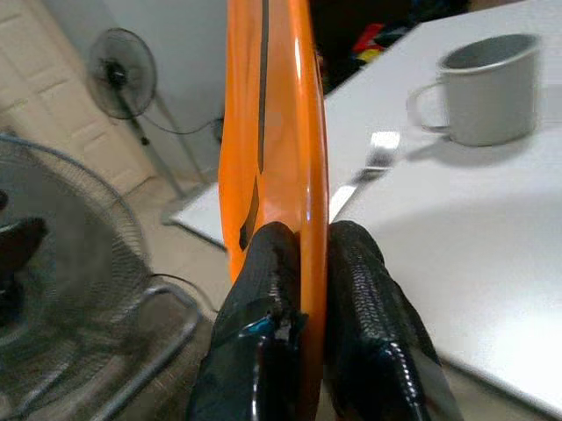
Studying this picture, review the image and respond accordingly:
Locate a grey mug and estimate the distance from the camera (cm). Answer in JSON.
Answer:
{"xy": [487, 89], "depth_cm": 31.1}

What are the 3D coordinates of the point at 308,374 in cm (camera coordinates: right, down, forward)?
(0.5, 3.0, 6.4)

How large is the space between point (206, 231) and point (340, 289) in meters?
0.371

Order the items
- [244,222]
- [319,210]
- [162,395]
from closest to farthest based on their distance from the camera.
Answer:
[319,210]
[244,222]
[162,395]

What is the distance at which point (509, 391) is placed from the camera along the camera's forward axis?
0.620ft

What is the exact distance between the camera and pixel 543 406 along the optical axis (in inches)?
7.02

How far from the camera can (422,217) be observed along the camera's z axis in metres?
0.314

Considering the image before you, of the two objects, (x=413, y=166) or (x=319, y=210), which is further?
(x=413, y=166)

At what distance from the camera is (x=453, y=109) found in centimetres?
35.0

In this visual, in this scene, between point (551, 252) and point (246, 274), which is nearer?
point (246, 274)

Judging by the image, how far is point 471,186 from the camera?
1.054 ft

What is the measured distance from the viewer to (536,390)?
185 millimetres

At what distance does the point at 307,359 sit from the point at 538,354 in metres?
0.200

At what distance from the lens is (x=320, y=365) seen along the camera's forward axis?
64 millimetres

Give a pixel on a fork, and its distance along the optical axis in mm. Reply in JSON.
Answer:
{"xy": [374, 153], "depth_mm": 423}

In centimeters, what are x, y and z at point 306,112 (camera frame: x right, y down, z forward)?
(0.5, -1.9, 7.0)

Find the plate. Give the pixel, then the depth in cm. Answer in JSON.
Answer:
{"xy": [270, 113], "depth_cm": 12.3}

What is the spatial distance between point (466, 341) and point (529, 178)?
0.168 m

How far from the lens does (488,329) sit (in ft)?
0.719

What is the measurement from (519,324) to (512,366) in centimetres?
2.8
